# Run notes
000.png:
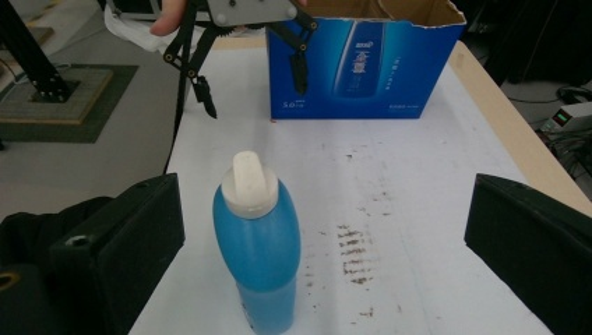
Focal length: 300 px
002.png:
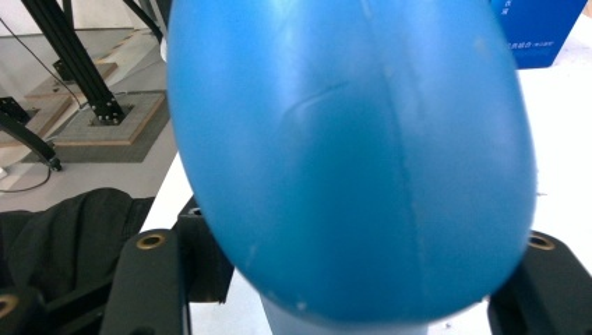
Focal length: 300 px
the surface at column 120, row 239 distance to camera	0.32m
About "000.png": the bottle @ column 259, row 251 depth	0.18m
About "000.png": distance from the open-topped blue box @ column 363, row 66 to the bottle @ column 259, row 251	0.33m
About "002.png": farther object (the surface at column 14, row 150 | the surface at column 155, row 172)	The surface at column 14, row 150
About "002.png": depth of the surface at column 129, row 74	1.93m
